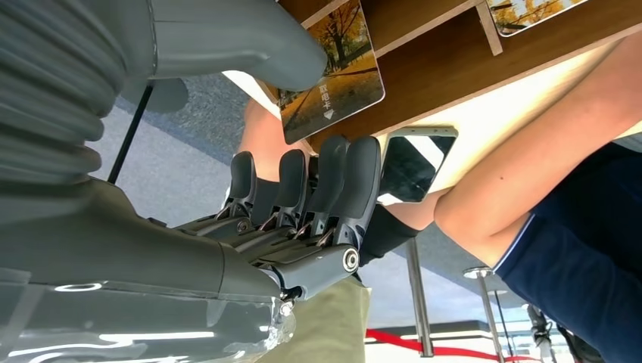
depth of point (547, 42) around 117 mm
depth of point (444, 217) around 456 mm
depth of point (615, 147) around 528 mm
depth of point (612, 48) around 259 mm
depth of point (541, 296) around 421 mm
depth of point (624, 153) around 517 mm
